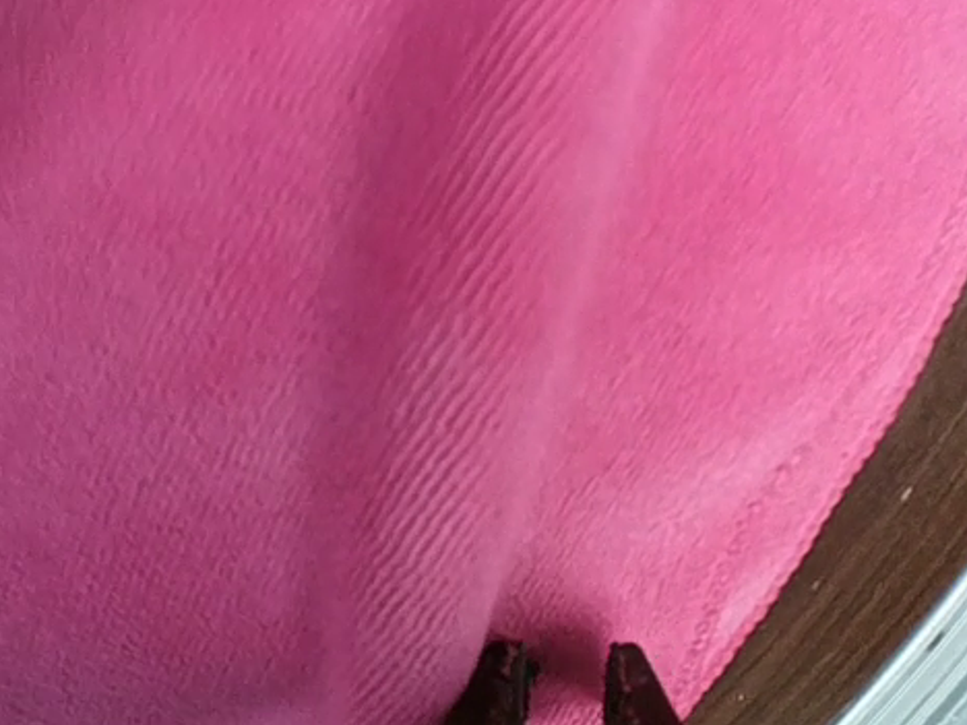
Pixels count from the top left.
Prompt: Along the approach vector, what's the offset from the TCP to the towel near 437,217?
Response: ~0.005 m

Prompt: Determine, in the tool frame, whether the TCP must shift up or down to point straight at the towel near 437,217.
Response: Up

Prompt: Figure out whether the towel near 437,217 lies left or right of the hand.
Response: Left

